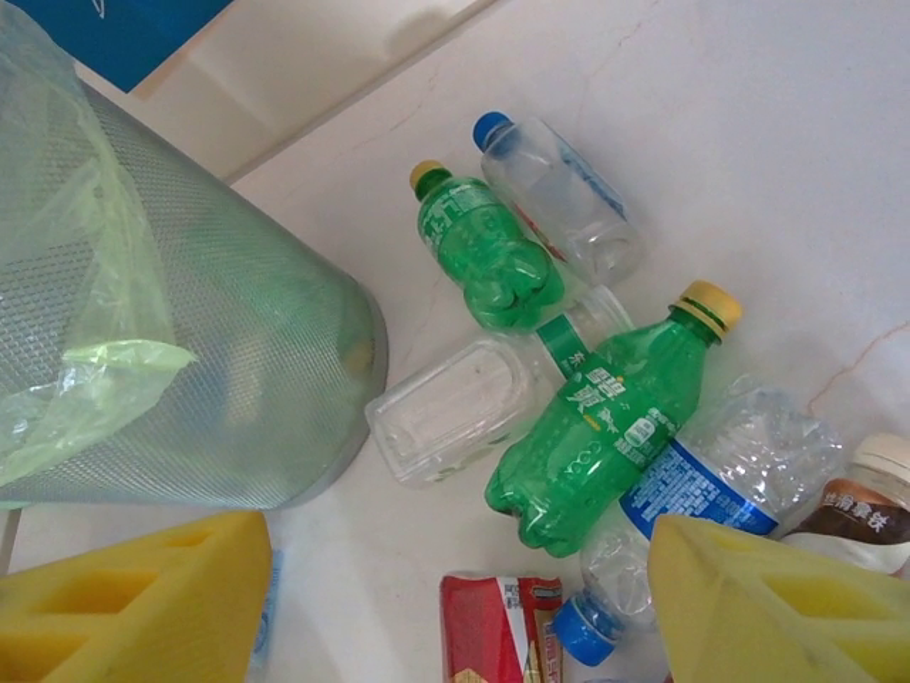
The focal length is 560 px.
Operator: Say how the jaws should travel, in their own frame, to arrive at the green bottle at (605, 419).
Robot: Right 7.0 centimetres, down 8.2 centimetres, forward 15.5 centimetres
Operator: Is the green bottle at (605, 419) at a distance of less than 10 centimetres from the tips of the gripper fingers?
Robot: No
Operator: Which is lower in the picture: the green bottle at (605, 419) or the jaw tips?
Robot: The jaw tips
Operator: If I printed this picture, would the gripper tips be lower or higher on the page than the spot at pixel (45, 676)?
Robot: Higher
